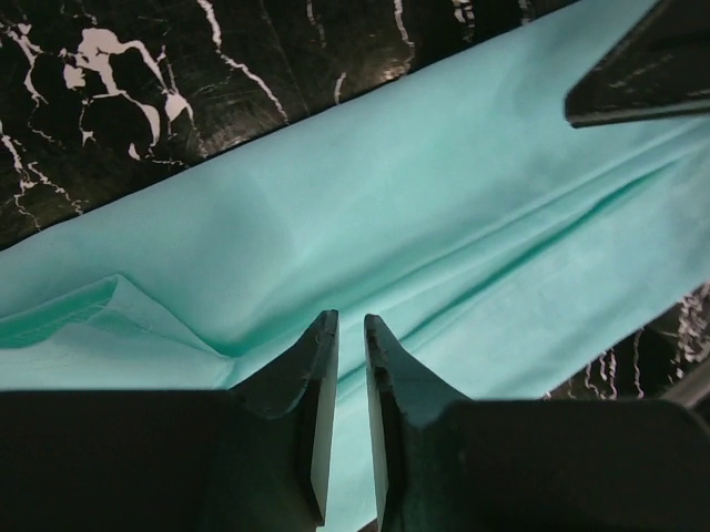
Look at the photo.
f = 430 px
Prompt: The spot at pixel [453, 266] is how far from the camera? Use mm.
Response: Roughly 240 millimetres.

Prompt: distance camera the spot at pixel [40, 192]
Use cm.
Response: It's roughly 15.9 centimetres from the lens.

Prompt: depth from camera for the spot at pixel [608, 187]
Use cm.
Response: I'd estimate 27.2 centimetres.

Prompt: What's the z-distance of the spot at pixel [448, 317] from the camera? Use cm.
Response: The spot at pixel [448, 317] sits about 25.1 centimetres away.

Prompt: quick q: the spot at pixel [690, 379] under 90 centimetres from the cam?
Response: yes

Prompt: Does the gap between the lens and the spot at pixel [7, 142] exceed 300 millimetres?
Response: no

